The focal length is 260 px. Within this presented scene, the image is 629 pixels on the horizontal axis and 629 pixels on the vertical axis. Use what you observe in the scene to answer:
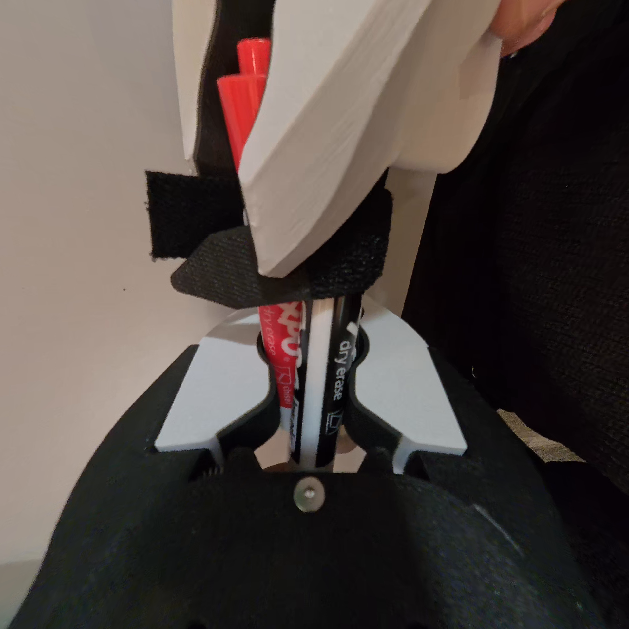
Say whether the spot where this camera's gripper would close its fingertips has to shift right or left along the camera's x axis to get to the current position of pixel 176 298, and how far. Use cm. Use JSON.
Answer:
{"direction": "left", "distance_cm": 7.5}

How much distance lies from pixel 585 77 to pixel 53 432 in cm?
42.0

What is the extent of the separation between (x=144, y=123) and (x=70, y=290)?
88 mm

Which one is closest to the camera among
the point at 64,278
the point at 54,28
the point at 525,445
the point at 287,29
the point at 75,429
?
the point at 287,29

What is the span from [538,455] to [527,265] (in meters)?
0.23

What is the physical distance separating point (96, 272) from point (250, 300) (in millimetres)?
114

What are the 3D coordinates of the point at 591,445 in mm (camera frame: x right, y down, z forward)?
(172, 81, 164)

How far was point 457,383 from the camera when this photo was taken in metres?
0.08

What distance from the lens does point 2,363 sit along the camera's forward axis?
0.449 feet

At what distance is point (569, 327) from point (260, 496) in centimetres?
21.1

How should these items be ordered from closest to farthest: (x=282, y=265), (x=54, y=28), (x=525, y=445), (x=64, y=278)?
(x=282, y=265) → (x=54, y=28) → (x=64, y=278) → (x=525, y=445)

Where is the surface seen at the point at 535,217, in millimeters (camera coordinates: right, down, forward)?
(156, -68, 186)

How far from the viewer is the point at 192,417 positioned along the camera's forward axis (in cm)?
6.8

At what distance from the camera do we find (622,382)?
0.15m

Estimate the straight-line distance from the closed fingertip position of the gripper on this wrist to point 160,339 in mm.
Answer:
91

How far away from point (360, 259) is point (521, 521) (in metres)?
0.06

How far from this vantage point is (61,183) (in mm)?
117

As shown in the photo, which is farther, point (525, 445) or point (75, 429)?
point (525, 445)

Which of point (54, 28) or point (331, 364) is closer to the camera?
point (331, 364)

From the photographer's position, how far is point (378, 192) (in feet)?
0.20

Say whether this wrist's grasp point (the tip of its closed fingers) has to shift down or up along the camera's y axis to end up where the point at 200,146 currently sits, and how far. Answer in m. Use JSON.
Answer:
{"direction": "up", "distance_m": 0.030}

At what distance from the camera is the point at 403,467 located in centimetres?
6.6

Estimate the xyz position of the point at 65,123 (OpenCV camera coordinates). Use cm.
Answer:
(-10.4, -8.0, 11.0)

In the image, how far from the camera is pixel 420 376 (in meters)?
0.08

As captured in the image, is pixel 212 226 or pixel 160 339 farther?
pixel 160 339

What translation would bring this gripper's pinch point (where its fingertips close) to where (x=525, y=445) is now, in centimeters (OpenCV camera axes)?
(22.1, 14.5, 12.9)

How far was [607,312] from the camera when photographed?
15.4 centimetres
